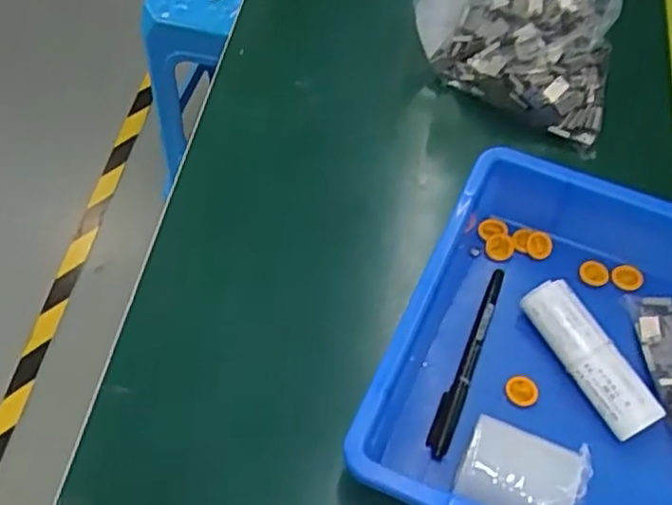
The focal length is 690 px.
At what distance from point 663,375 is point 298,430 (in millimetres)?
235

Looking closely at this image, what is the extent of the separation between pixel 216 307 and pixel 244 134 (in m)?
0.154

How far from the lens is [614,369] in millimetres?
426

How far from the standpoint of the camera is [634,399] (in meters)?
0.418

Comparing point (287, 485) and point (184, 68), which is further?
point (184, 68)

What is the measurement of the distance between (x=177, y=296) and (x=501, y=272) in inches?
9.46

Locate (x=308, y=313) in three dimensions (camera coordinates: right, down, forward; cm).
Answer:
(-2.1, 4.7, 53.6)

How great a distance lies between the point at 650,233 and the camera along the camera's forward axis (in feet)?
1.498

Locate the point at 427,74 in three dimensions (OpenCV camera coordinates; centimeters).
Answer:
(7.9, -15.3, 59.4)

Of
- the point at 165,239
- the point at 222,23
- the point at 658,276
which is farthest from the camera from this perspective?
the point at 222,23

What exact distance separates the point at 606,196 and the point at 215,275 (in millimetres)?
294

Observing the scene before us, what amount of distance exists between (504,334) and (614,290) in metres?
0.085

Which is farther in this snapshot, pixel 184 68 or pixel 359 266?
pixel 184 68

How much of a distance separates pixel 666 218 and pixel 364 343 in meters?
0.226

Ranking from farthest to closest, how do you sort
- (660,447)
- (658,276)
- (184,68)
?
(184,68) > (658,276) > (660,447)

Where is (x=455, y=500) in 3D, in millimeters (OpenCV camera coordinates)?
(62, 130, 362)

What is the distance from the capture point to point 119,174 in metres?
1.552

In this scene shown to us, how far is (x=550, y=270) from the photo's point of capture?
49.0 centimetres

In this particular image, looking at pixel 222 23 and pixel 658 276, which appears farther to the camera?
pixel 222 23

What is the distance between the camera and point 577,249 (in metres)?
0.496

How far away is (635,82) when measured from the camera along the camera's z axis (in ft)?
1.852

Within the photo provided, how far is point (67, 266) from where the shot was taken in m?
1.428

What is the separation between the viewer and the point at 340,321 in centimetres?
53.6
